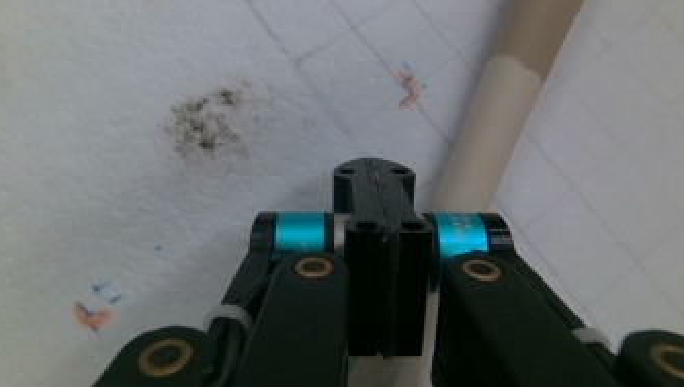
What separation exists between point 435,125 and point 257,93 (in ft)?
0.16

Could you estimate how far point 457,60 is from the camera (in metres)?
0.12

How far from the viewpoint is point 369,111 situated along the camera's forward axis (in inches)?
4.69

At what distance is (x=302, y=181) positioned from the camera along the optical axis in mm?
113

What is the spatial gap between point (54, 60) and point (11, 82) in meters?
0.01

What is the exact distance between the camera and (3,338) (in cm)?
10.0

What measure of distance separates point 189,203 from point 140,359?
0.06 meters

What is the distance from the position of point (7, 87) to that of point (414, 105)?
0.356 ft

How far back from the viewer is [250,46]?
121mm

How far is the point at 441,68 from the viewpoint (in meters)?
0.12

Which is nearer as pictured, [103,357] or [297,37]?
[103,357]

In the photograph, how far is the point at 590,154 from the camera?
0.398 ft

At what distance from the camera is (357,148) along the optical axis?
117 mm

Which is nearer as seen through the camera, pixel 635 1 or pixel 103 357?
pixel 103 357

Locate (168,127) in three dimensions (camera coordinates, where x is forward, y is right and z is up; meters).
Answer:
(0.114, -0.045, 0.017)

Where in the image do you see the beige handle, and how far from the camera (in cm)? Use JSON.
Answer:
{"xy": [506, 123], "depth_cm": 11.6}

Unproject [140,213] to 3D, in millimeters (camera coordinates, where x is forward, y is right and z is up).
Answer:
(108, -50, -5)
